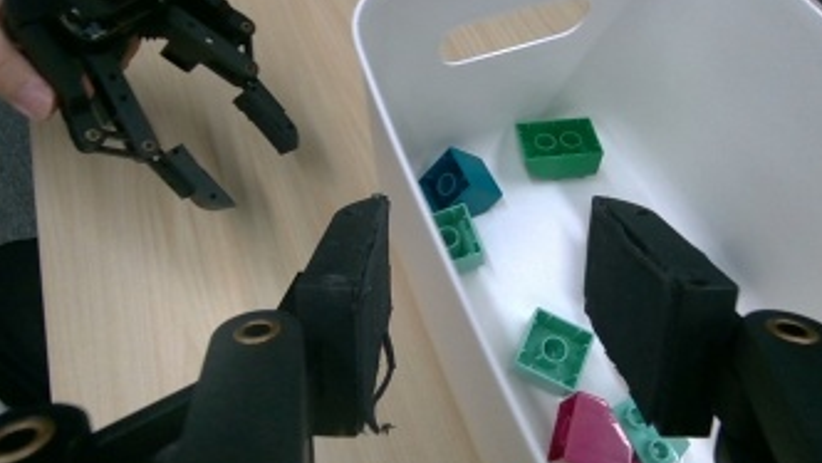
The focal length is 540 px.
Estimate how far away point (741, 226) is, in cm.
28.7
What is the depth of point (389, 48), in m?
0.239
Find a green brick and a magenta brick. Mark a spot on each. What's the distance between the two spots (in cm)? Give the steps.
Green brick: pixel (560, 147), depth ~ 32.4 cm
Magenta brick: pixel (592, 437), depth ~ 23.4 cm
Offset in the image plane ~ 13.6 cm
Depth offset = 32.4 - 23.4 = 9.0 cm
Total distance = sqrt(offset in the image plane**2 + depth offset**2) = sqrt(13.6**2 + 9.0**2) = 16.3 cm
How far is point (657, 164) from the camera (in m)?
0.327
